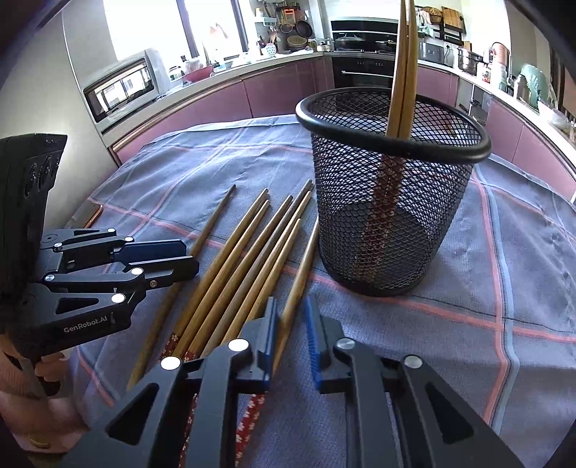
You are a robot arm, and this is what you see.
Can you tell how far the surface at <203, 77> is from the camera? Measured from the camera, the surface at <203, 77> is 0.806 m away.
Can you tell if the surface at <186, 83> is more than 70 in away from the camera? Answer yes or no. no
